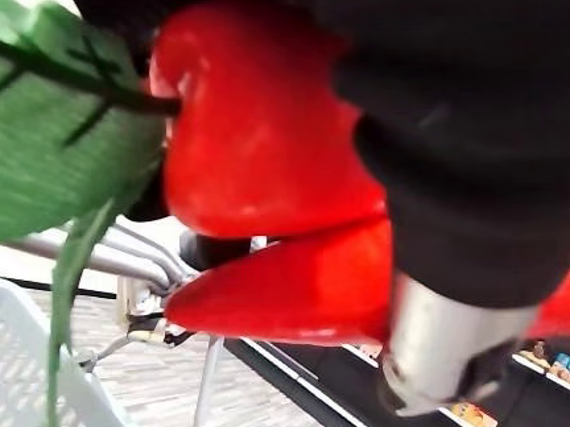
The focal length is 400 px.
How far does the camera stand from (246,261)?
4.02 inches

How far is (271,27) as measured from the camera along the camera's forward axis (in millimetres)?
76

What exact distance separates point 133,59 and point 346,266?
64 millimetres

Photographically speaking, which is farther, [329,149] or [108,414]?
[108,414]

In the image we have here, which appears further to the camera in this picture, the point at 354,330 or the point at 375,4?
the point at 354,330

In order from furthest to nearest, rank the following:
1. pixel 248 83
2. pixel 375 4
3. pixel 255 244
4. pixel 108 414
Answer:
pixel 108 414
pixel 255 244
pixel 248 83
pixel 375 4

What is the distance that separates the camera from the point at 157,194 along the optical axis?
9.4 centimetres

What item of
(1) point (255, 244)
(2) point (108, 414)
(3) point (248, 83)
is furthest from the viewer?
(2) point (108, 414)

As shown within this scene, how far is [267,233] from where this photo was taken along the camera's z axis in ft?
0.286

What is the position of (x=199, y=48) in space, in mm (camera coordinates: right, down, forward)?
(-16, -30, 75)

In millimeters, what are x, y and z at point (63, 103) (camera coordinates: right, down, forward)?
(-36, -18, 66)

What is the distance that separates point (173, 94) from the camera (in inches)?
3.09

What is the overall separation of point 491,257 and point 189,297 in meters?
0.070

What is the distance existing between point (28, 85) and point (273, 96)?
40 millimetres

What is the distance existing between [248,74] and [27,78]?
0.117 ft

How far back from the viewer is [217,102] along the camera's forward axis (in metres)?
0.076

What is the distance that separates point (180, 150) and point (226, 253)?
0.050 meters

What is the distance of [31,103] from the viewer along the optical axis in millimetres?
64

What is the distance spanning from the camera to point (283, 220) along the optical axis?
3.37 inches

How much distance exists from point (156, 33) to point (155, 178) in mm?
29

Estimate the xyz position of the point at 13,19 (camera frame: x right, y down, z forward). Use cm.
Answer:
(-4.1, -2.9, 6.2)

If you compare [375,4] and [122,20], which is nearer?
[375,4]

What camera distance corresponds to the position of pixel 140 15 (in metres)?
0.082
